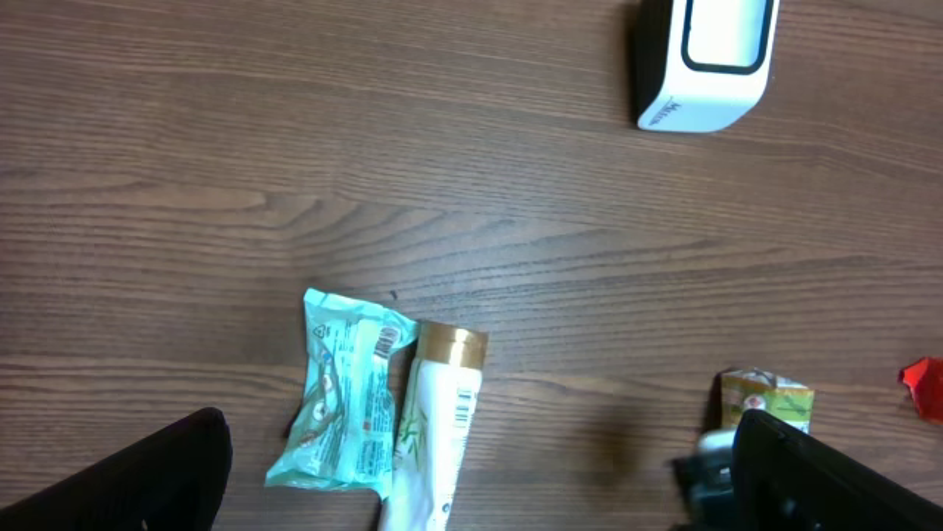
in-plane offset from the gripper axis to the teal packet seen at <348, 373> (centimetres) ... 8.1 to the left, then 12.7 down
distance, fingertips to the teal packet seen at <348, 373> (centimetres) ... 23.4
